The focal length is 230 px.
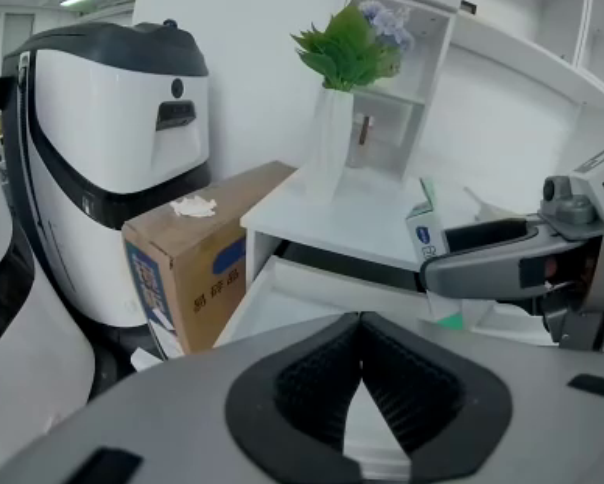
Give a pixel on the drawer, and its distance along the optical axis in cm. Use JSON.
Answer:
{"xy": [305, 291], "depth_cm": 49.8}

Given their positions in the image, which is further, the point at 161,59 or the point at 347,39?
the point at 161,59

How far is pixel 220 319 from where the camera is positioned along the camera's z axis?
615mm

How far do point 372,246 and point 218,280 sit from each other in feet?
1.201

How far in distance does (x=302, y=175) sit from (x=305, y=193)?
0.118 metres

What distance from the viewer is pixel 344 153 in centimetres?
39.4

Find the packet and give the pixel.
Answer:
(424, 229)

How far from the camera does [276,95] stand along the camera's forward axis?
0.777m

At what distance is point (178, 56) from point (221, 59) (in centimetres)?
34.7

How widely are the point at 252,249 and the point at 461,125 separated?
2.662 ft

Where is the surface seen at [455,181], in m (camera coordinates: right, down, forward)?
(0.583, -0.223, 0.754)

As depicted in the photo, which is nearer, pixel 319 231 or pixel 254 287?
pixel 319 231

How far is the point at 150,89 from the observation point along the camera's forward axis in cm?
46.1

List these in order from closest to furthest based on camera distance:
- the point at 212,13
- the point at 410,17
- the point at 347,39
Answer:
1. the point at 347,39
2. the point at 410,17
3. the point at 212,13

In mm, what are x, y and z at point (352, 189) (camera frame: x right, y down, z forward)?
(118, -125, 536)

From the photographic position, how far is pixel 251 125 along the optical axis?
2.832ft

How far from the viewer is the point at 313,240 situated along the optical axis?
1.173 feet

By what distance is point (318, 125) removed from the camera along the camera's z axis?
36.8 centimetres

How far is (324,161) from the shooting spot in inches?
15.49
